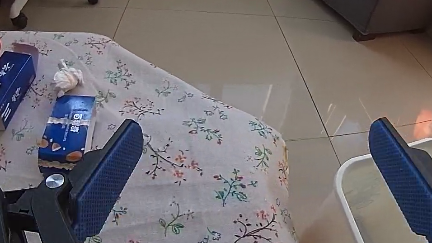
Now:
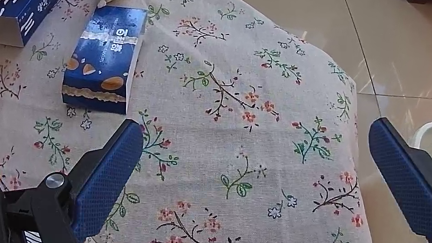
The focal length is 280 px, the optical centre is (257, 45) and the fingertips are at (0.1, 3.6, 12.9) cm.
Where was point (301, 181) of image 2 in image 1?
[223, 220]
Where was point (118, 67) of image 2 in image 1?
[77, 144]
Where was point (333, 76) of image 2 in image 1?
[253, 133]
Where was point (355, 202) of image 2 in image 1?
[272, 233]
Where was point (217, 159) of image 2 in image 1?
[156, 207]
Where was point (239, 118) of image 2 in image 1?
[171, 176]
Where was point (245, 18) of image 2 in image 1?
[178, 93]
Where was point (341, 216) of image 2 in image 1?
out of view
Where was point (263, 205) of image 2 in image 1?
[193, 239]
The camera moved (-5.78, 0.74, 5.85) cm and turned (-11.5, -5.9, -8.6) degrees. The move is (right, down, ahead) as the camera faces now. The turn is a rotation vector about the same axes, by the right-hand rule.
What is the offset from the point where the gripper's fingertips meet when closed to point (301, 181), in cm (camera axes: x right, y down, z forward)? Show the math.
In image 1: (223, 220)
Lens distortion: too large to triangulate
Depth ≈ 18.1 cm
Right of the camera ≈ 3.1 cm
Down from the camera ≈ 9.7 cm
From the fingertips = (right, down, depth) - fingertips = (3.1, 9.7, 18.1) - (0.1, 3.6, 12.9) = (3.0, 6.1, 5.2) cm
Between the fingers? no
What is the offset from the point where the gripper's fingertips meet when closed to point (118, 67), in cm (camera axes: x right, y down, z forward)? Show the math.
In image 1: (77, 144)
Lens distortion: too large to triangulate
Depth ≈ 19.8 cm
Right of the camera ≈ -10.9 cm
Down from the camera ≈ 1.7 cm
From the fingertips = (right, down, depth) - fingertips = (-10.9, 1.7, 19.8) - (0.1, 3.6, 12.9) = (-11.0, -1.9, 6.9) cm
Between the fingers? no
